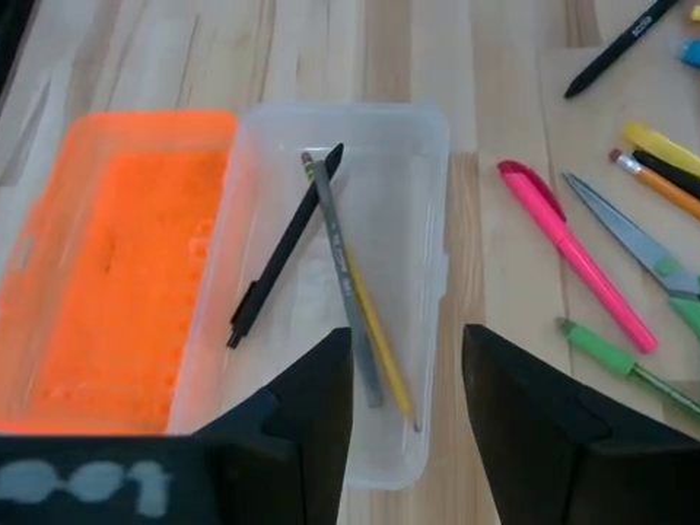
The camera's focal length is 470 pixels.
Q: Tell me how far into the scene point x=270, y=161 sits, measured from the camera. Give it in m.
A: around 0.328 m
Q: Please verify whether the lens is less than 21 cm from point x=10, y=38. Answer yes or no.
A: no
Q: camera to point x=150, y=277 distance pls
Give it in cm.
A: around 32.0 cm
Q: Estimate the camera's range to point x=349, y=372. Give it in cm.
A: around 9.2 cm
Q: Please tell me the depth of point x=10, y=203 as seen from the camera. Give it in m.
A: around 0.375 m
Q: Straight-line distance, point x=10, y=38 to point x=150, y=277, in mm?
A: around 302 mm
